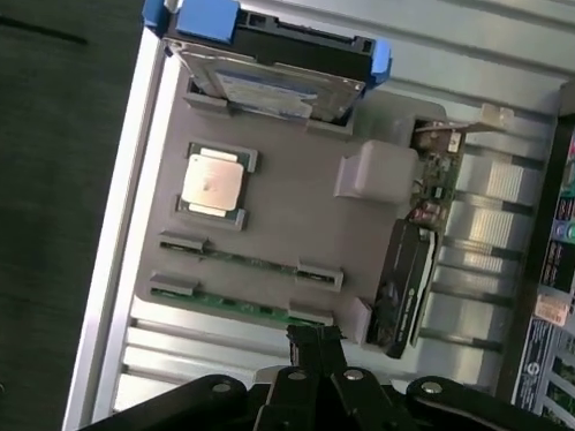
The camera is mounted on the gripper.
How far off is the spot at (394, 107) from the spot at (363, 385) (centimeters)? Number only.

30.0

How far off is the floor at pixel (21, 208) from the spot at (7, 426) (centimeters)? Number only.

58.8

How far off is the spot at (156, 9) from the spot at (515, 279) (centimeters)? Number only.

33.9

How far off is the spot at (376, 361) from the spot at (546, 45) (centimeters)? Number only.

30.2

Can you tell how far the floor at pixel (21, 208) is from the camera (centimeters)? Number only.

120.8

